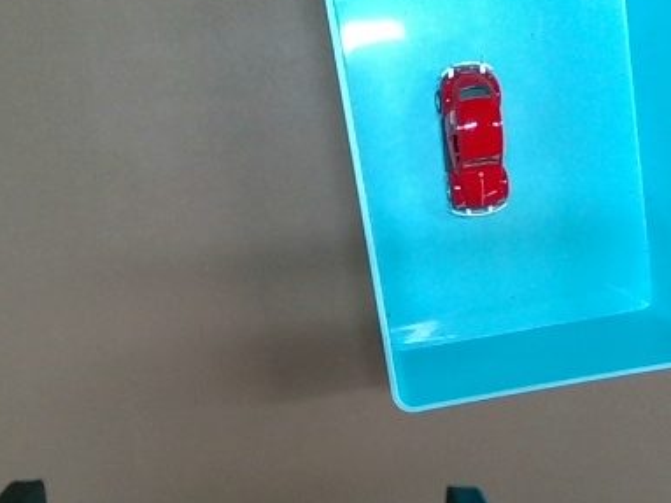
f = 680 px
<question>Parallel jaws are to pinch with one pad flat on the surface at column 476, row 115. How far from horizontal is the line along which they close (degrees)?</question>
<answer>83°</answer>
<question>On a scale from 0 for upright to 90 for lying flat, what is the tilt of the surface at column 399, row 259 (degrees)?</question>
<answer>90°</answer>
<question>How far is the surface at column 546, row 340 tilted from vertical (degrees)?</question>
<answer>6°</answer>
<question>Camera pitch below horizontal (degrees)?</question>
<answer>80°</answer>
